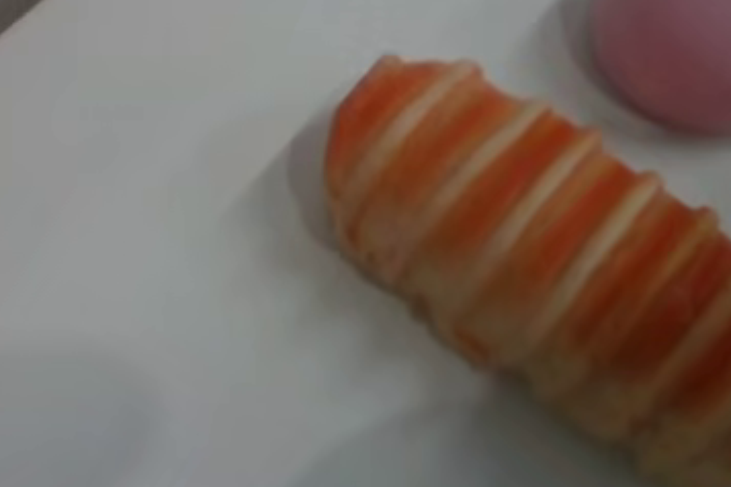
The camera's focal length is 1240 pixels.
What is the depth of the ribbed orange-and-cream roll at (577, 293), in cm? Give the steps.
Real size ≈ 5.8 cm
Endpoints: (520, 380), (654, 179)
Size in the image = √((654 - 520)² + (380 - 179)²) = 242 px
Depth = focal length × real size / size in the image = 1240 × 5.8 / 242 = 29.7 cm
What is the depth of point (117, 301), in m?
0.32
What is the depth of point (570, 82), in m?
0.36
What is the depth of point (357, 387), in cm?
31.3
